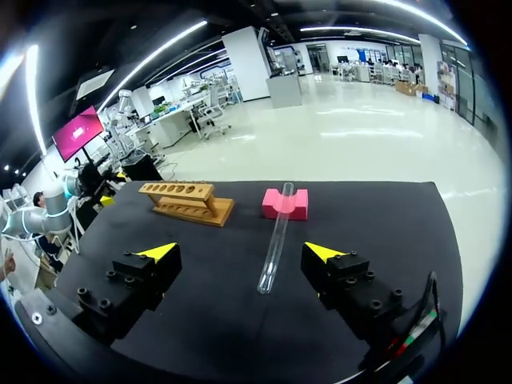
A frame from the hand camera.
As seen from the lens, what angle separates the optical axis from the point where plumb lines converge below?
roughly 50°
